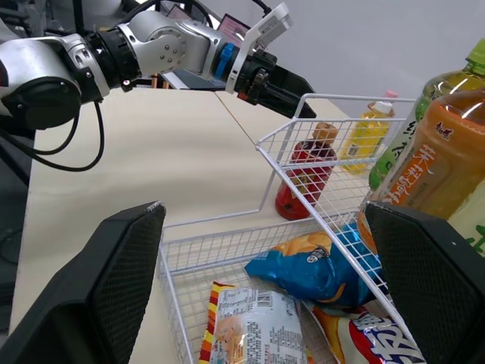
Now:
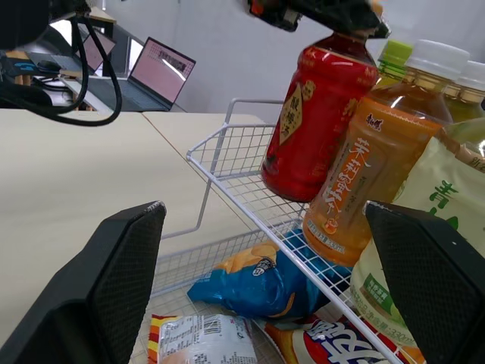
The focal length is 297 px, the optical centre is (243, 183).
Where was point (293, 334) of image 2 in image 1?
[339, 320]
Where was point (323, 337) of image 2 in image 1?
[368, 329]
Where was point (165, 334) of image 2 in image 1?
[223, 299]
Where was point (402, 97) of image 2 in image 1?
[479, 104]
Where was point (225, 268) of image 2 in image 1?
[281, 251]
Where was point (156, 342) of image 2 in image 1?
[215, 305]
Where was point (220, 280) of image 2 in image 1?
[275, 260]
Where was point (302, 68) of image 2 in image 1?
moved
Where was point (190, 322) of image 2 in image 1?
[245, 293]
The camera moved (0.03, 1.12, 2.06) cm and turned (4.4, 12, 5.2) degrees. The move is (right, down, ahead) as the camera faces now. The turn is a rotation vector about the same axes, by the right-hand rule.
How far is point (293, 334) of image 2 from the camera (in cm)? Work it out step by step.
Same point in image 1: (339, 320)
Lens distortion: small
Without the rotation = (339, 320) rotated by (-4.4, -12, -5.2) degrees = (289, 335)
Parallax in x = 289 − 293 = -4 px, too small to triangulate
Depth ≈ 26.3 cm
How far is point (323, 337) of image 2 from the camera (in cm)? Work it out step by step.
Same point in image 1: (368, 329)
Lens distortion: small
Without the rotation = (368, 329) rotated by (-4.4, -12, -5.2) degrees = (316, 338)
Parallax in x = 316 − 323 = -7 px, too small to triangulate
Depth ≈ 24.8 cm
